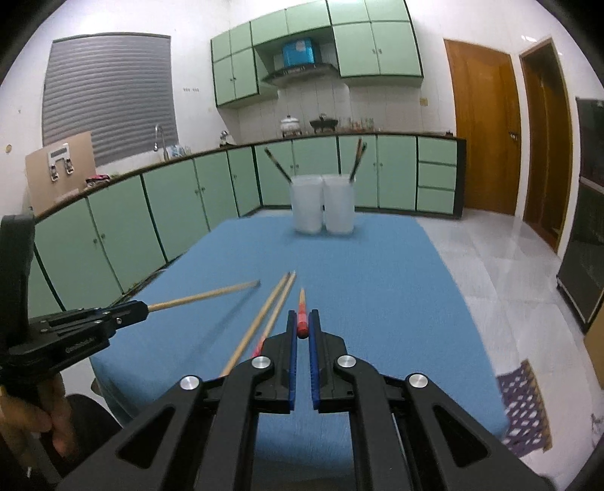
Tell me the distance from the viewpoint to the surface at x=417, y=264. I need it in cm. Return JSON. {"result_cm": 38}
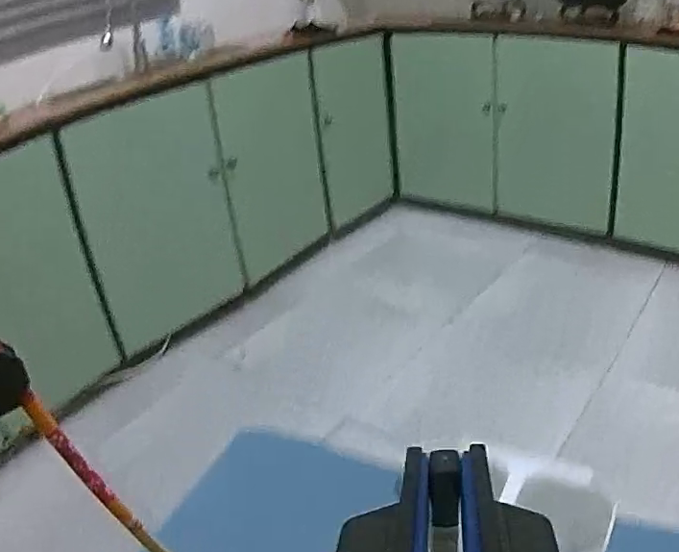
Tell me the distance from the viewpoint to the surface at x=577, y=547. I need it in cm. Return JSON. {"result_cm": 34}
